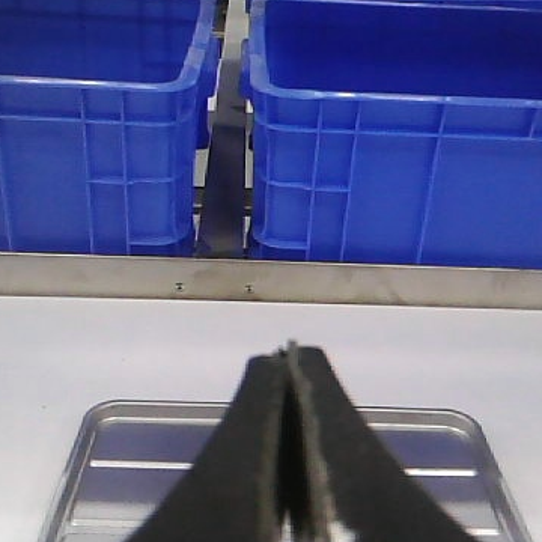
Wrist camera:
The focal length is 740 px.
Gripper-frame vertical error to the tray at (133, 450)? Answer in a sentence.
You need 21.0cm down.
What's the camera depth reading for the tray at (133, 450)? Answer in a sentence.
The tray at (133, 450) sits about 42.5cm away.
Do I correct left or right to get aligned with the tray at (133, 450)? Tell me briefly.
left
